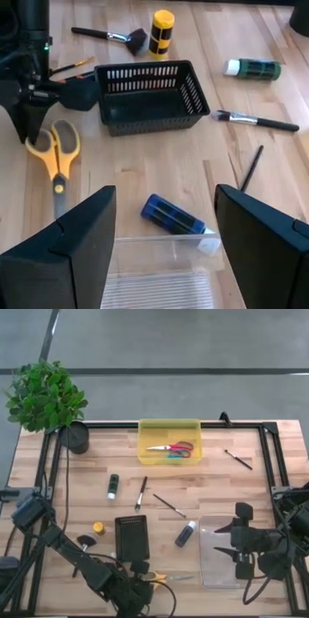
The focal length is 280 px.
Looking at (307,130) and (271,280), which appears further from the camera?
(307,130)

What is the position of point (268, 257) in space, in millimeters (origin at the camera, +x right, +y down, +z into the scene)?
(31, 28, 77)

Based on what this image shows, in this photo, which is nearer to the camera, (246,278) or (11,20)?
(246,278)

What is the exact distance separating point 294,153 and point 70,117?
0.357 meters

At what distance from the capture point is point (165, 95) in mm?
474

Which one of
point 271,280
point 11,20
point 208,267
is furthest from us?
point 208,267

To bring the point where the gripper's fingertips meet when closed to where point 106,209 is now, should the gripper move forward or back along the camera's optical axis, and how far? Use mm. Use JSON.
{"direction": "back", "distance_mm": 24}

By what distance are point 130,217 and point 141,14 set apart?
0.439 meters

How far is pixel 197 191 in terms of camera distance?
394 mm

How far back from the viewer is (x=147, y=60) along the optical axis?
0.517m

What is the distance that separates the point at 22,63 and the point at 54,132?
119 millimetres

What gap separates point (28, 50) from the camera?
1.007ft

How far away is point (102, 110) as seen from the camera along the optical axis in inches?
14.86

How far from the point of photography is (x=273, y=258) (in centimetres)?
7.4

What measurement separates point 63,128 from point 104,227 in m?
0.362

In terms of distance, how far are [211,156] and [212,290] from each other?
0.607 feet

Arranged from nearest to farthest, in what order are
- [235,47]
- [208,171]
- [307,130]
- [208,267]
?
1. [208,267]
2. [208,171]
3. [307,130]
4. [235,47]

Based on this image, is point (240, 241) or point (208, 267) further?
point (208, 267)

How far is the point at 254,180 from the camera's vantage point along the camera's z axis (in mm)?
415

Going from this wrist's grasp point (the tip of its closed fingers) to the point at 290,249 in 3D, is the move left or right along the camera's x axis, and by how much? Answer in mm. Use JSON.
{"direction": "right", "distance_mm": 25}

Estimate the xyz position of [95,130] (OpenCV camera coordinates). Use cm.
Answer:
(-9.0, -3.7, 42.4)

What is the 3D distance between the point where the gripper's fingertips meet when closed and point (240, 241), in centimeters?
2.9

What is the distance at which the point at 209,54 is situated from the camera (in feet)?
1.793

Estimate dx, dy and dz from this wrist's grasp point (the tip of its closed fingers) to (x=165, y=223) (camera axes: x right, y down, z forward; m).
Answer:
(0.006, 0.066, 0.232)

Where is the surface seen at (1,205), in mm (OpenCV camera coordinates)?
(-194, 65, 348)

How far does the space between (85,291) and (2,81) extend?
29.7 centimetres

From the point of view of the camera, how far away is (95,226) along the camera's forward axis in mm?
74
